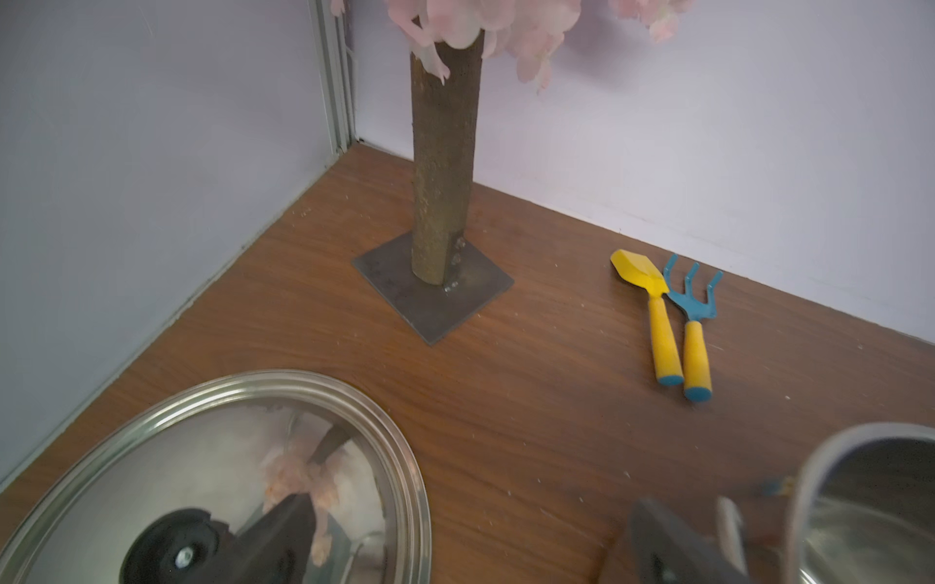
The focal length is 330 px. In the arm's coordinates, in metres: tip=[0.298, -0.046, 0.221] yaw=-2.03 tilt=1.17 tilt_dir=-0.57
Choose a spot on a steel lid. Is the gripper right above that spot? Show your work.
Steel lid: at (209, 453)
Spot straight below the gripper: (403, 555)
Gap right in the picture ~ -0.153 m
Gap up in the picture ~ 0.057 m
Picture right, in the arm's axes = (cos(yaw), sin(yaw)) = (cos(-2.03), sin(-2.03)) = (-0.443, -0.896)
Picture up, in the arm's axes = (-sin(yaw), cos(yaw)) = (0.896, -0.443)
Move = gap right * picture right + gap up * picture up = -0.153 * (-0.443, -0.896) + 0.057 * (0.896, -0.443) = (0.119, 0.112) m
Goal = tip + move = (0.298, -0.046) + (0.119, 0.112) = (0.417, 0.066) m
Distance to move = sqrt(0.119**2 + 0.112**2) = 0.163 m
Lined up (within 0.02 m)? 0.163 >= 0.02, so no
